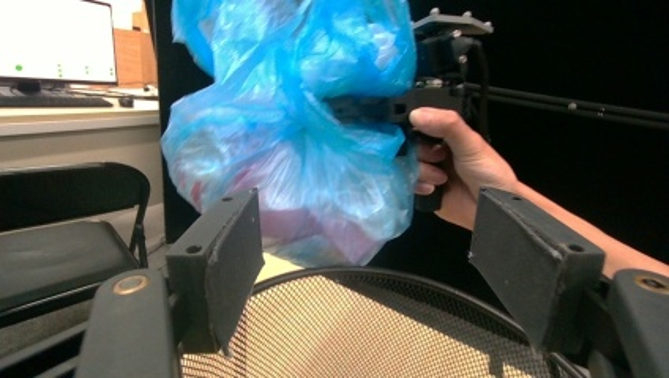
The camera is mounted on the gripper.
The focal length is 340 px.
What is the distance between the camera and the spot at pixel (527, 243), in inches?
Maybe 3.1 in.
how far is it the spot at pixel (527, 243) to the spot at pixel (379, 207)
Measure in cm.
16.8 cm
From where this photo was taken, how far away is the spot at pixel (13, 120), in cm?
Looks like 118.9 cm.
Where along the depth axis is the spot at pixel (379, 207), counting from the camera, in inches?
I'd estimate 9.7 in.
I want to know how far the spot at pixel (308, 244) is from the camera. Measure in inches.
9.3 in.
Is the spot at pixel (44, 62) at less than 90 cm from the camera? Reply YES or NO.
NO
